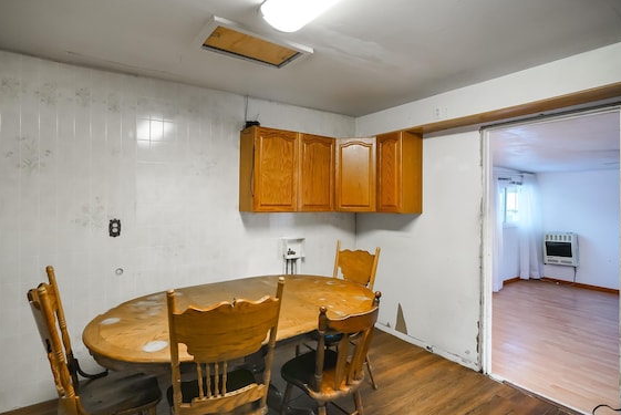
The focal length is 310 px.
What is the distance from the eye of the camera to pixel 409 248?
3.48 metres

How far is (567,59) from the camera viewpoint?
2.21m

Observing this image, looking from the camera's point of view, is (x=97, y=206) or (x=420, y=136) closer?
(x=97, y=206)

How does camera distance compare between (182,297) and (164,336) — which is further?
(182,297)

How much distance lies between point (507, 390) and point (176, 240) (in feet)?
9.81

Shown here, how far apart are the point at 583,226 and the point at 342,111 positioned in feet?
20.0

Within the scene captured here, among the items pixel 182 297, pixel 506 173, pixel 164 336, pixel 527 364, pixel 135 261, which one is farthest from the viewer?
pixel 506 173

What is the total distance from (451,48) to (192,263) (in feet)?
8.74

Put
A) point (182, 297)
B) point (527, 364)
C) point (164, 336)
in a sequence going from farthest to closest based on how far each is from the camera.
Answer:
point (527, 364) → point (182, 297) → point (164, 336)

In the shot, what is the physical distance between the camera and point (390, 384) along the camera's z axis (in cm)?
258

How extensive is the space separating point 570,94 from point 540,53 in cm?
34

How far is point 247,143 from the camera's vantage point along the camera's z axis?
3.00m

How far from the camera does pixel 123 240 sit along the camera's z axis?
2.50 m

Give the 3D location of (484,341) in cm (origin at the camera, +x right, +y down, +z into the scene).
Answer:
(152, 118, 286)

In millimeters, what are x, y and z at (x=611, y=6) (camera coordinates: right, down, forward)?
(1541, -1037, 1658)

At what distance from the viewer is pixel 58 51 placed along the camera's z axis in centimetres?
208

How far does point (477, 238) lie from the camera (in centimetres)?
291

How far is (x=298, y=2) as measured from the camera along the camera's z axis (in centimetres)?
147

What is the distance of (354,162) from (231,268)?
1.72 metres

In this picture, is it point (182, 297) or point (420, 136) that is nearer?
point (182, 297)

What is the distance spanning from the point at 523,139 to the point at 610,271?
177 inches

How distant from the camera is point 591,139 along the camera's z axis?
3.83m

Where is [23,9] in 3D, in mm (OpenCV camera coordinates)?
(-1573, -1086, 1617)
